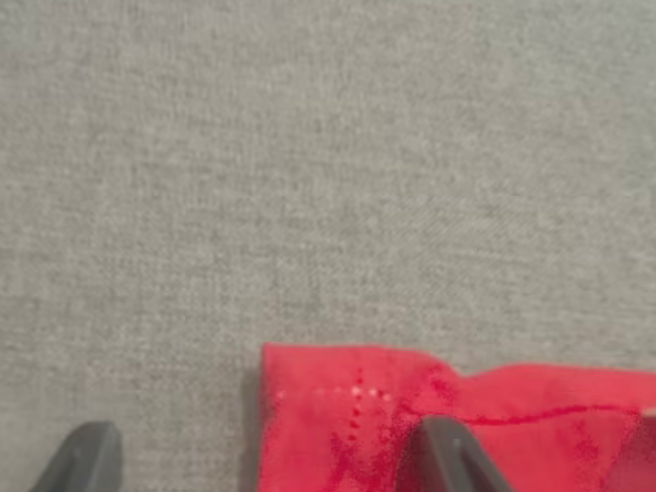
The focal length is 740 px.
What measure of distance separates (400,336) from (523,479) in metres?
0.029

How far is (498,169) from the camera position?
15.5cm

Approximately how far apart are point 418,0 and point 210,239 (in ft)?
0.302

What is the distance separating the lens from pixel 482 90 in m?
0.170

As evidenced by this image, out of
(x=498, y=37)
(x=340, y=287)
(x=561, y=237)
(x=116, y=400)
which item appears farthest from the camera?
(x=498, y=37)

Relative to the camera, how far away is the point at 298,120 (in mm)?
145

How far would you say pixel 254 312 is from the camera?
0.115m

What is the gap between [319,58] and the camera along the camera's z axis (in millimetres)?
159

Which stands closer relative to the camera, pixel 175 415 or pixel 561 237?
pixel 175 415

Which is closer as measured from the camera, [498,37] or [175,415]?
[175,415]

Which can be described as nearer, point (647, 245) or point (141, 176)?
point (141, 176)

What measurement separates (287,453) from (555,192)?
0.280 ft

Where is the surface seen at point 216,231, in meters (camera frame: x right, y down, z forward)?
(-0.018, -0.002, 0.123)

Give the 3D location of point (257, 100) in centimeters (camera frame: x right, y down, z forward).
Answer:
(-1.3, -2.6, 14.5)

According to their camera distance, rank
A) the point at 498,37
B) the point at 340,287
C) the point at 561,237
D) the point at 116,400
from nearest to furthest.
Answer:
the point at 116,400
the point at 340,287
the point at 561,237
the point at 498,37

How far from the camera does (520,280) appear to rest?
0.451 feet

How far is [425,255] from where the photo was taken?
134 mm

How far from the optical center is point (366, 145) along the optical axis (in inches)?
5.78

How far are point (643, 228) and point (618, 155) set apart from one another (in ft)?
0.067

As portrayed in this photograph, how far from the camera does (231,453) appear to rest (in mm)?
100

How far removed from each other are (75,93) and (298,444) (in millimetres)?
73

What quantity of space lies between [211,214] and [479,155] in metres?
0.059

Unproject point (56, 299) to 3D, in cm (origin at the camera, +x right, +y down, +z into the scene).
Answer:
(-3.9, 0.8, 10.6)
